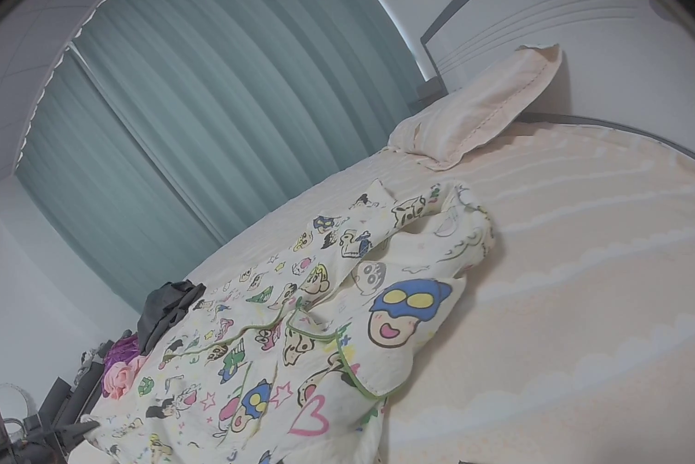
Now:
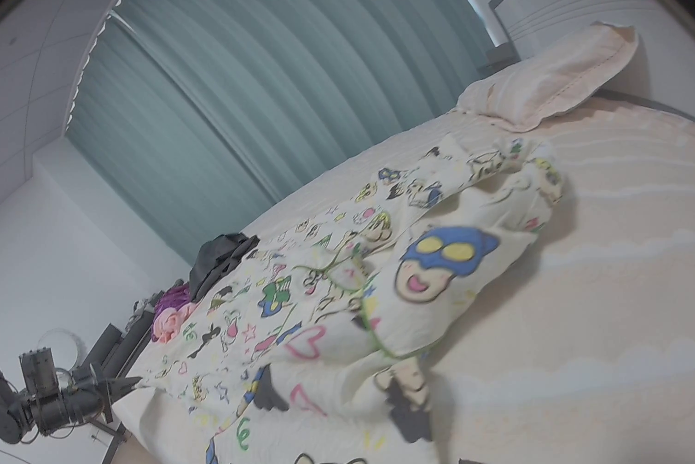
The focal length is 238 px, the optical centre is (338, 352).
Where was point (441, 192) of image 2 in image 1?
[370, 241]
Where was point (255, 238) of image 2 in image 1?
[201, 286]
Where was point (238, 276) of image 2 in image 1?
[187, 328]
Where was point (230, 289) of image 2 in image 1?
[181, 343]
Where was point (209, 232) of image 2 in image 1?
[154, 278]
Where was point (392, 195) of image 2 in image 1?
[326, 244]
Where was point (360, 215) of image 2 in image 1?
[298, 265]
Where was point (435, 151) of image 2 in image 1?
[364, 198]
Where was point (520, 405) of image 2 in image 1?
[437, 443]
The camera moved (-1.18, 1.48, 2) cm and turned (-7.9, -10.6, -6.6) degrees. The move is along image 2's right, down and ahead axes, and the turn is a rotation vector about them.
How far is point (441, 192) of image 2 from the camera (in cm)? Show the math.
In image 1: (370, 241)
Lens distortion: too large to triangulate
Estimated depth: about 18.3 cm
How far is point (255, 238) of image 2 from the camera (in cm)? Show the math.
In image 1: (201, 286)
Lens distortion: too large to triangulate
Estimated depth: about 66.9 cm
